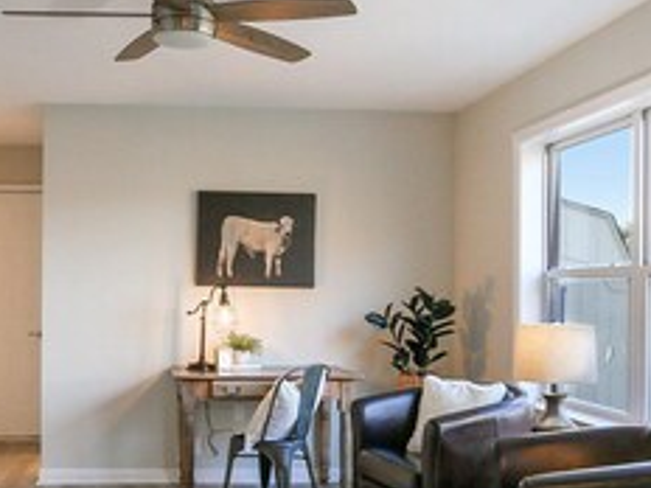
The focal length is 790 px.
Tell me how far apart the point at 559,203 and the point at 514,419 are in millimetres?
1551

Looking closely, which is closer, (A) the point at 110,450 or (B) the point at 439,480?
(B) the point at 439,480

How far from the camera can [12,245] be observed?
20.0ft

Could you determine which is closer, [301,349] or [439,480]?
[439,480]

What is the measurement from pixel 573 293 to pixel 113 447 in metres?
2.90

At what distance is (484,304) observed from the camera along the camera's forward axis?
5000 mm

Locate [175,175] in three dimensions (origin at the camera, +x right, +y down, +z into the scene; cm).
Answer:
(-101, -44, 507)

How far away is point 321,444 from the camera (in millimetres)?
4943

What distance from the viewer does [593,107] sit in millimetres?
3918

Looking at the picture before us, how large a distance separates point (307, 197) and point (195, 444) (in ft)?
5.75

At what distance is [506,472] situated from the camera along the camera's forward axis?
3.06 metres

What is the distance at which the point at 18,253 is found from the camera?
20.0ft

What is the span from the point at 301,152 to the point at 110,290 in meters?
1.55

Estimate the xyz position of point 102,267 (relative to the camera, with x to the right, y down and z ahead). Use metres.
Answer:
(-1.46, 0.16, 4.93)

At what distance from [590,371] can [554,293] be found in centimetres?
128

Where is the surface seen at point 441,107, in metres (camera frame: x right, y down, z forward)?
(0.71, -0.88, 5.35)

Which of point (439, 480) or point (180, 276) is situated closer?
point (439, 480)

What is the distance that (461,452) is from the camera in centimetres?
339

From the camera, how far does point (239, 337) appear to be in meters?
4.87

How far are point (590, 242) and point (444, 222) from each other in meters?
1.29

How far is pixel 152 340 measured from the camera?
16.4 feet
